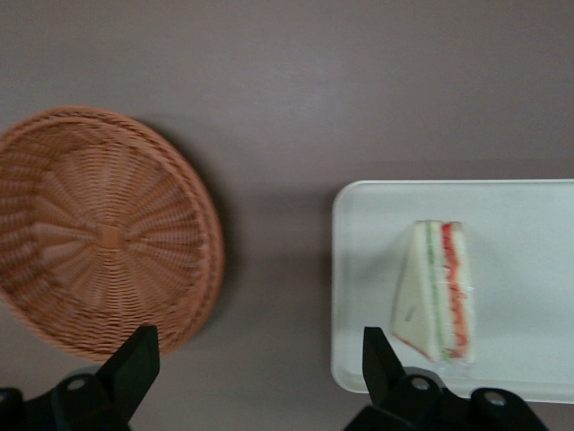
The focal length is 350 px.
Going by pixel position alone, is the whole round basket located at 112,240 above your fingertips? Yes.
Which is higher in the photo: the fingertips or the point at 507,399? The fingertips are higher in the photo.
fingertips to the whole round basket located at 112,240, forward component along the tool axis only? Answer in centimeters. 25.8 cm ahead.
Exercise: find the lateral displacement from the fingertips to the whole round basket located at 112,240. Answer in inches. Estimate: 7.9 in left.
